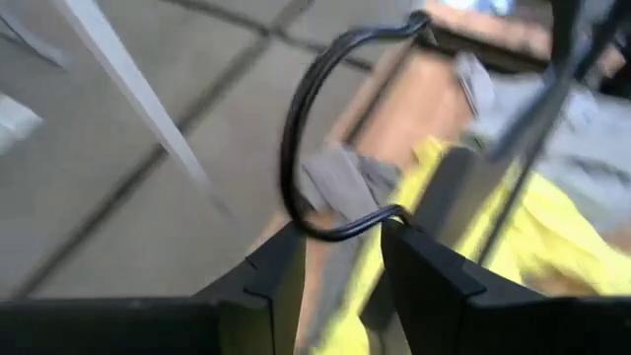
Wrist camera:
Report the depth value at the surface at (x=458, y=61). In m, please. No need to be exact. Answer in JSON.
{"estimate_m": 0.64}
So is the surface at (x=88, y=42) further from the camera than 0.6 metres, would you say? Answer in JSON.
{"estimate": false}
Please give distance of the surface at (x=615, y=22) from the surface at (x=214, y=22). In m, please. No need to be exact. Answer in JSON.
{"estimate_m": 2.24}
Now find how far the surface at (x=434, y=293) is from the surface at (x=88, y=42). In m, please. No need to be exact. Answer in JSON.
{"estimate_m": 0.42}
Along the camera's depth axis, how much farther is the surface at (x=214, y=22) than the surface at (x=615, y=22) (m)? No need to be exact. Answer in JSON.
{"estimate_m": 1.85}
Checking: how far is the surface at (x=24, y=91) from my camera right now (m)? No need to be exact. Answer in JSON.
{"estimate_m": 1.76}
